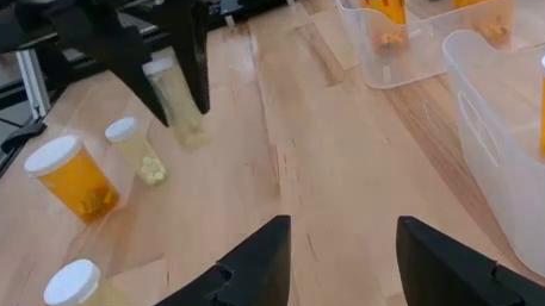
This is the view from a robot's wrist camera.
[request] For horizontal centring in the photo, must the white cap at (50, 156) travel left or right?
[reply] right
[request] Which sideways move, left or right, gets the gripper away from the small pale bottle at (128, 139)?
[reply] right
